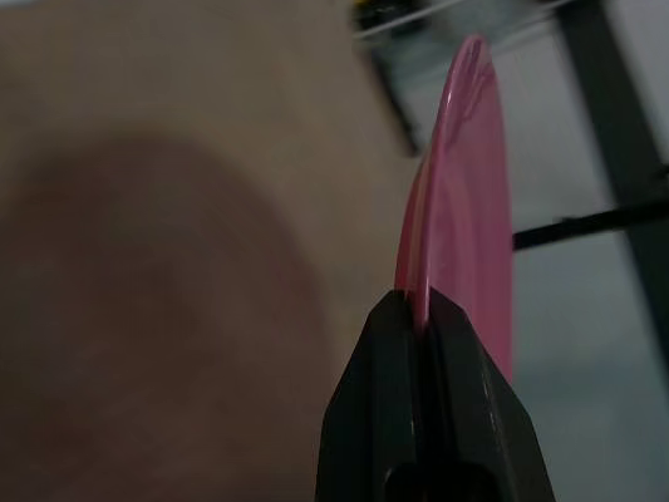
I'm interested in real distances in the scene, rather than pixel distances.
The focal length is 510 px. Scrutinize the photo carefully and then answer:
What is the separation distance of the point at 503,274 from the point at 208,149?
169 millimetres

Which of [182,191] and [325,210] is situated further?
[325,210]

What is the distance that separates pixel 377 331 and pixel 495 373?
0.064 ft

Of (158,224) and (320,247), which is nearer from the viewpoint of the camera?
(158,224)

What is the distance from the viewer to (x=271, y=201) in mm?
325

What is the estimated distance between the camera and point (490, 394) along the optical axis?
0.072 metres

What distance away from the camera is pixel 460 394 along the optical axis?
0.232 ft

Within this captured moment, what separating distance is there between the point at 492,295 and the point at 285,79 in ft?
0.803

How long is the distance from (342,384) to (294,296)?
0.230 meters

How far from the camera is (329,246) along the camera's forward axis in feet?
1.256

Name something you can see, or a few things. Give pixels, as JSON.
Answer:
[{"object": "plate", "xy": [457, 206]}]

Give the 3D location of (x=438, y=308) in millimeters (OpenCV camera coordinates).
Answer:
(19, 10, 90)

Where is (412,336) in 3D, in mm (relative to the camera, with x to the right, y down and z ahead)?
(13, 14, 83)

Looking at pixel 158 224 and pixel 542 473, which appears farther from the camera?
pixel 158 224

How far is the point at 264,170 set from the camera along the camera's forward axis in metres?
0.326

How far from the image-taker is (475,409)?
2.70 inches

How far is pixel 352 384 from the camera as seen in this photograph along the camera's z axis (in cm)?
7.8

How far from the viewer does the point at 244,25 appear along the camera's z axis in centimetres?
35.4
